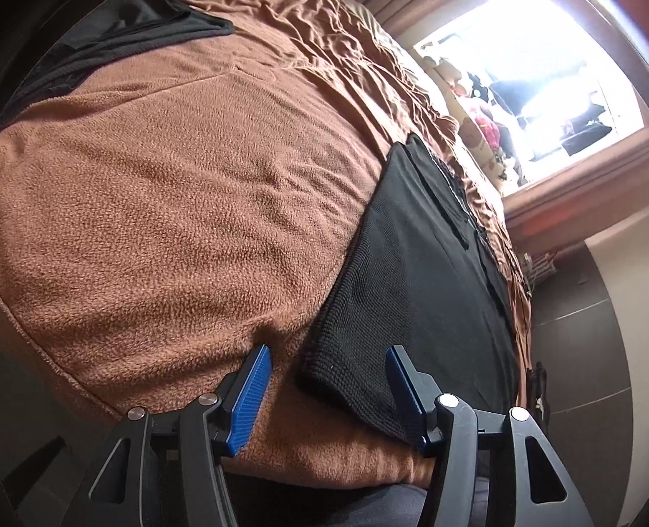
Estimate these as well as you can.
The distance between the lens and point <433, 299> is 23.6 centimetres.
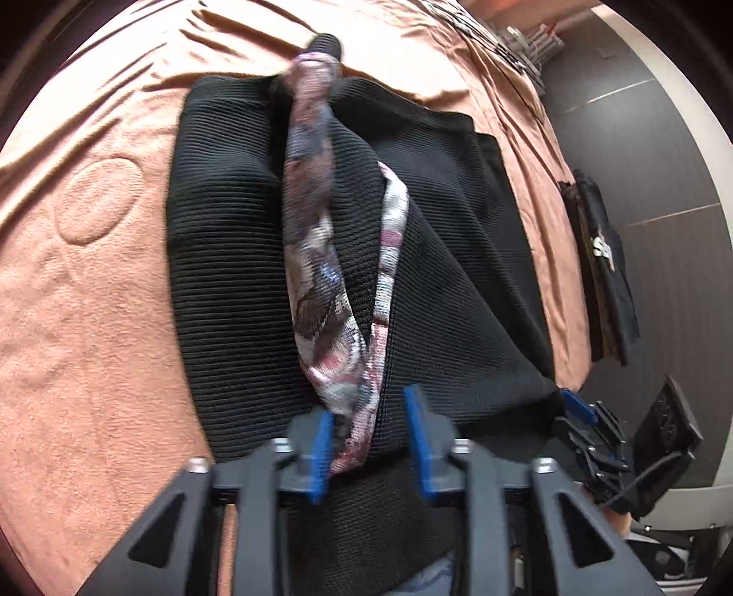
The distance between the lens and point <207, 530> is 4.8 centimetres.
